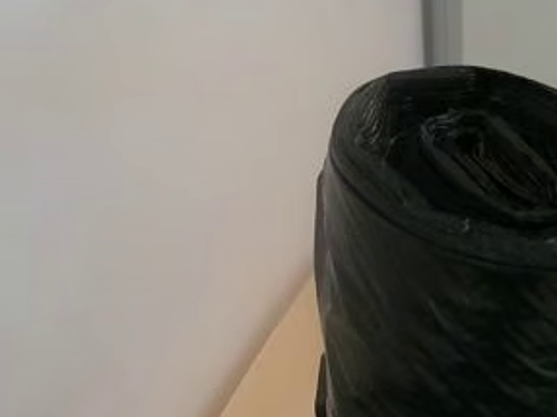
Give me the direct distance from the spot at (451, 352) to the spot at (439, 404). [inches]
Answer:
around 0.4 inches
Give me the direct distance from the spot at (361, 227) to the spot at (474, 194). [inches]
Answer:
around 1.0 inches
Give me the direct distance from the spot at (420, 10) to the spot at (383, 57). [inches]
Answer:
around 6.0 inches
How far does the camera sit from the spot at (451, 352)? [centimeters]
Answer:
around 10.1 centimeters
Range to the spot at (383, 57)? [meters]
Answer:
around 0.721 meters
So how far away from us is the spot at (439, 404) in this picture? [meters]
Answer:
around 0.107 meters
